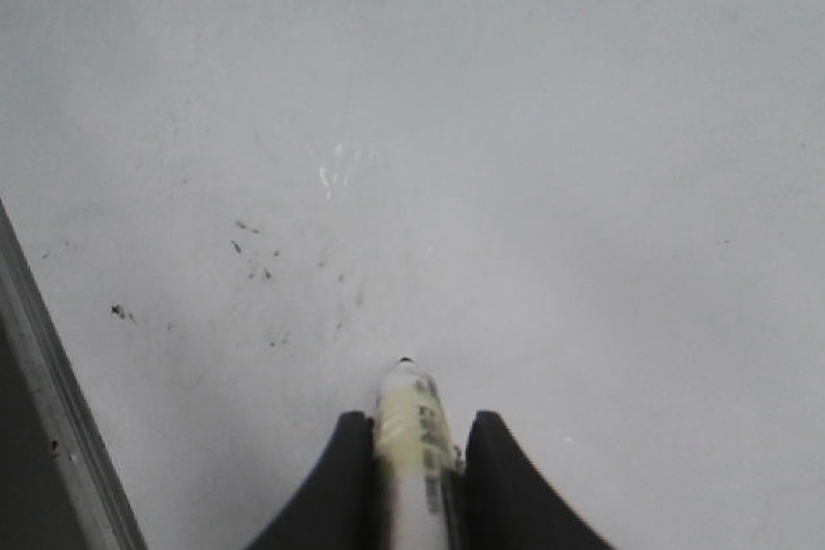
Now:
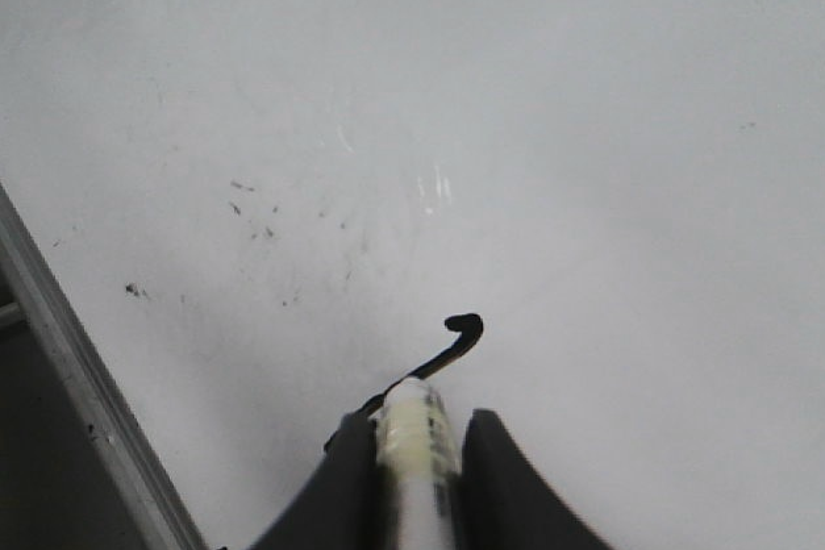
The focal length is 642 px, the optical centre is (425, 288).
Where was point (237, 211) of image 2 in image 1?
[238, 250]
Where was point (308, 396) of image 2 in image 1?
[284, 437]
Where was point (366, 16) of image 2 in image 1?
[386, 91]
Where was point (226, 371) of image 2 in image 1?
[204, 403]
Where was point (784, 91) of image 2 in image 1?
[753, 216]
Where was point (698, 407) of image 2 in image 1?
[654, 488]
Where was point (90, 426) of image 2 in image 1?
[53, 443]
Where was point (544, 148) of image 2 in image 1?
[537, 233]
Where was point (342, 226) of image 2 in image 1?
[339, 278]
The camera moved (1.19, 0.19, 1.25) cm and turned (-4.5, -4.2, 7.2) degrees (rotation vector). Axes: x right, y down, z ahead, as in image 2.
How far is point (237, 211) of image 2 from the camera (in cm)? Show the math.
Same point in image 1: (238, 250)
Lens distortion: small
Corrected for the turn = (238, 250) rotated by (4.5, 4.2, -7.2) degrees = (281, 221)
Shift in x = 281 - 237 = 44 px
Pixels from centre = 281 - 425 = -144 px
Depth = (focal length * move right - pixels from centre * move ahead) / shift = (642 * 1.19 - (-144) * 1.25) / 44 = (763.98 - (-180)) / 44 = 943.98 / 44 = 21.5 cm
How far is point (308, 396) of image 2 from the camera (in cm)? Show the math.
Same point in image 1: (284, 437)
Lens distortion: small
Corrected for the turn = (284, 437) rotated by (4.5, 4.2, -7.2) degrees = (350, 396)
Shift in x = 350 - 308 = 42 px
Pixels from centre = 350 - 425 = -75 px
Depth = (focal length * move right - pixels from centre * move ahead) / shift = (642 * 1.19 - (-75) * 1.25) / 42 = (763.98 - (-93.75)) / 42 = 857.73 / 42 = 20.4 cm
